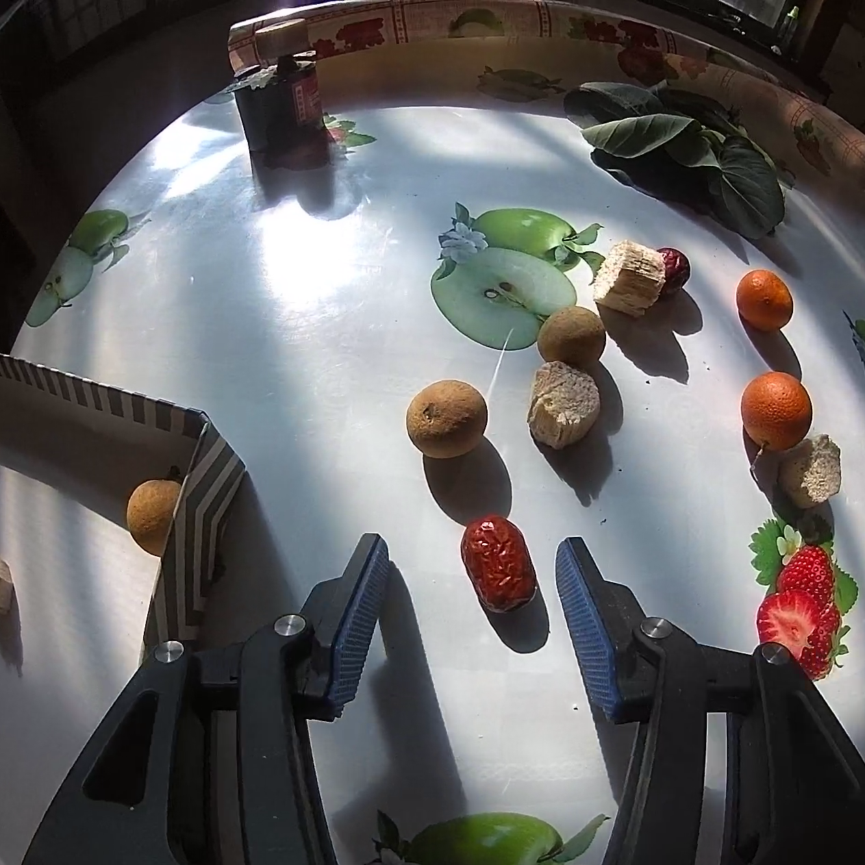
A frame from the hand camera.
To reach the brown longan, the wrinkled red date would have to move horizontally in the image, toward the left.
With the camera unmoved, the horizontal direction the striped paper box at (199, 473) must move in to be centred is right.
